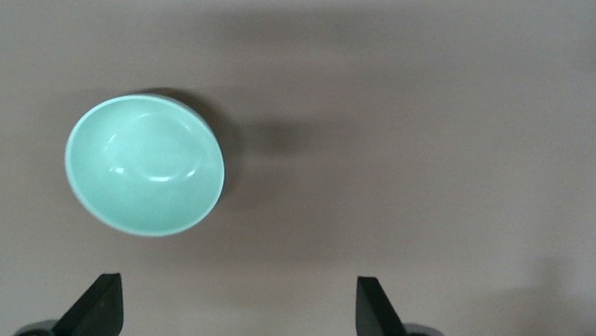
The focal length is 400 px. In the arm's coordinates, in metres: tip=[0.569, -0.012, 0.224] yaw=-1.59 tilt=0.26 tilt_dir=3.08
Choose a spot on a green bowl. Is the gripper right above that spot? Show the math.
Green bowl: at (144, 159)
Spot straight below the gripper: (257, 113)
Gap right in the picture ≈ -0.110 m
Gap up in the picture ≈ -0.044 m
Picture right, in the arm's axes = (cos(yaw), sin(yaw)) = (cos(-1.59), sin(-1.59)) = (-0.019, -1.000)
Picture up, in the arm's axes = (-sin(yaw), cos(yaw)) = (1.000, -0.019)
Move = gap right × picture right + gap up × picture up = -0.110 × (-0.019, -1.000) + (-0.044) × (1.000, -0.019) = (-0.042, 0.111) m
New position = tip + move = (0.569, -0.012) + (-0.042, 0.111) = (0.527, 0.099) m
Length of the move = √((-0.042)² + 0.111²) = 0.119 m
Lined up (within 0.02 m)? 0.119 ≥ 0.02, so no
